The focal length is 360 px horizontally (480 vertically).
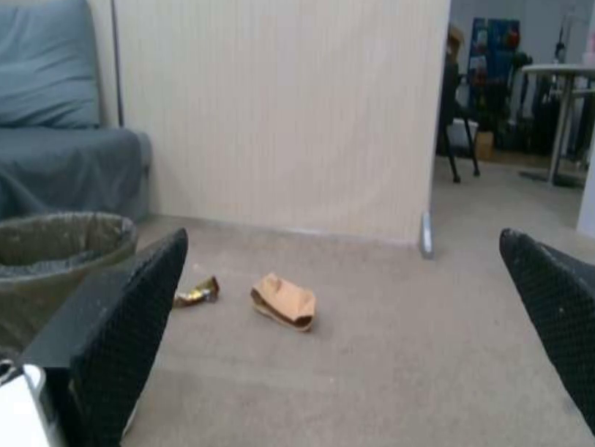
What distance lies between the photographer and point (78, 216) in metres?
0.653

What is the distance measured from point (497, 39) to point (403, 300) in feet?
18.586

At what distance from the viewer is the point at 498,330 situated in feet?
2.966

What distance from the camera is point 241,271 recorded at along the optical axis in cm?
117.9

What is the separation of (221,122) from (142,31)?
419mm

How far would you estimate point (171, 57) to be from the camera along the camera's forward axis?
151.2cm

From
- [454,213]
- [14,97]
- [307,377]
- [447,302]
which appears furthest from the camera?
[454,213]

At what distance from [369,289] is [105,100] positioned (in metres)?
1.293

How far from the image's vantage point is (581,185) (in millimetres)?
2925

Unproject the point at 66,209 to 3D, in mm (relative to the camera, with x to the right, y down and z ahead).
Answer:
(-685, -31, 1084)

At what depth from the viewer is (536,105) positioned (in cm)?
508.7

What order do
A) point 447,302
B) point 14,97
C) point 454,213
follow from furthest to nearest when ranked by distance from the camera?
point 454,213
point 14,97
point 447,302

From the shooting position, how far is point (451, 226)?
1.757 meters

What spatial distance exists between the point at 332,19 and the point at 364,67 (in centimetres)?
18.3

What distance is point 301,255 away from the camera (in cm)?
131.8

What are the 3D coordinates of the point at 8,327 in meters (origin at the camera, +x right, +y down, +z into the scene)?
(-0.325, 0.088, 0.411)

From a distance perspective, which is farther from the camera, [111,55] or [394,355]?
[111,55]

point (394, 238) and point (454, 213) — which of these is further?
point (454, 213)

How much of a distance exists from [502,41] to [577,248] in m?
4.853

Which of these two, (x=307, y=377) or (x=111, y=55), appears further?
(x=111, y=55)

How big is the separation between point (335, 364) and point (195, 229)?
92.1cm

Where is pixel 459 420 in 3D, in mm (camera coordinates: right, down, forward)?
(292, 265, 621)

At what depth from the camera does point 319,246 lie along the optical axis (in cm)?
142.1
